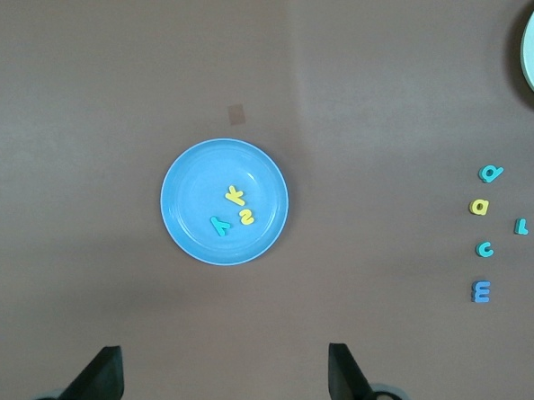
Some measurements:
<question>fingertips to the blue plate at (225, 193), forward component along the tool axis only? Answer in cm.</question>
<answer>39.9</answer>
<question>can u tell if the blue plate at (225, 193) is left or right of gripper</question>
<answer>left</answer>
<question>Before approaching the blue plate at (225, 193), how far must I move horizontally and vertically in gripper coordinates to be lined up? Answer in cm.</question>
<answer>2.9 to the left, 6.9 up</answer>
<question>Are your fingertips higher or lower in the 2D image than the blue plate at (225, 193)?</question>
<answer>lower</answer>
